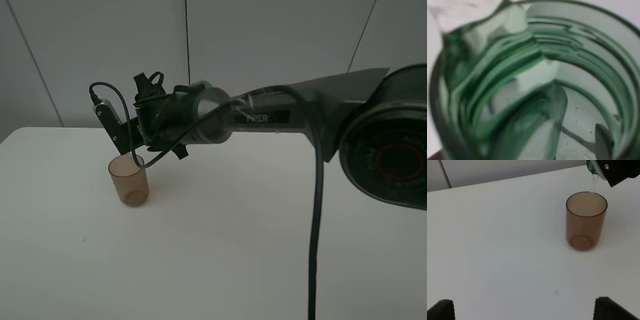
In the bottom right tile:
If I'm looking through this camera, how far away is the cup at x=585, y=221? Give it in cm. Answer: 35.8 cm
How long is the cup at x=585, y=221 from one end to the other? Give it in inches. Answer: 4.9 in
